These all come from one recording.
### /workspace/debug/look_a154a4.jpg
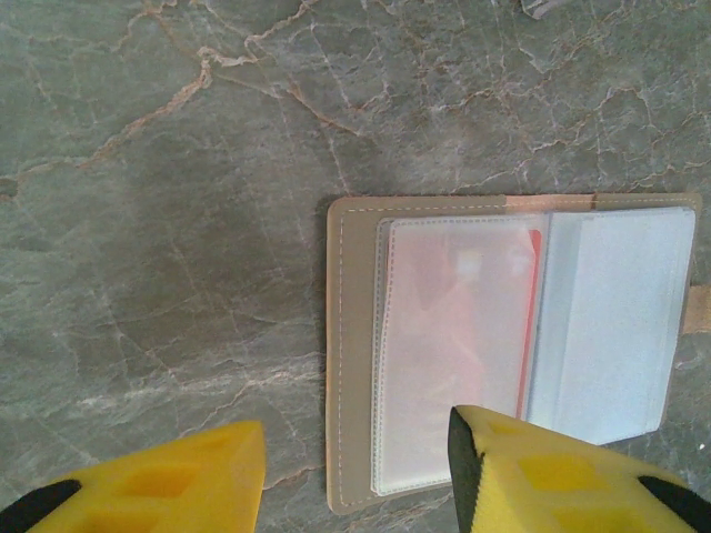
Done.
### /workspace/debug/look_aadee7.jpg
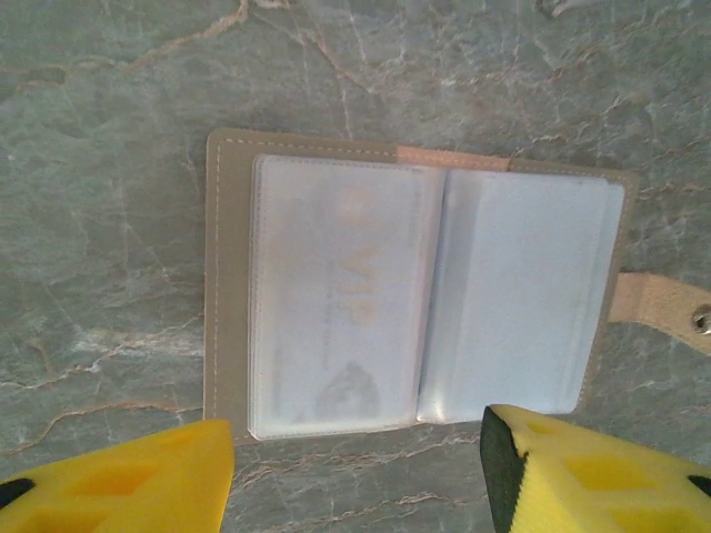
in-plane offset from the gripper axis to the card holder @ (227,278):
0.042 meters left; 0.007 meters up.
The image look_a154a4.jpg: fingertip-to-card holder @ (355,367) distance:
0.042 meters.
